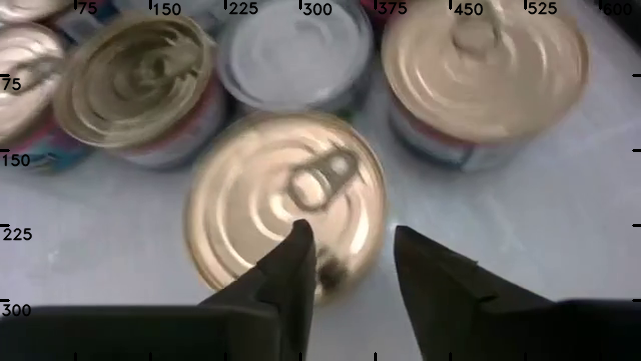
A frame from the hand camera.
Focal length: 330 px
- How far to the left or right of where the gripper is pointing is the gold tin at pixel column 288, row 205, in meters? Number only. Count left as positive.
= 0.026
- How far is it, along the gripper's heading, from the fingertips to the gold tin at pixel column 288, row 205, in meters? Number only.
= 0.027
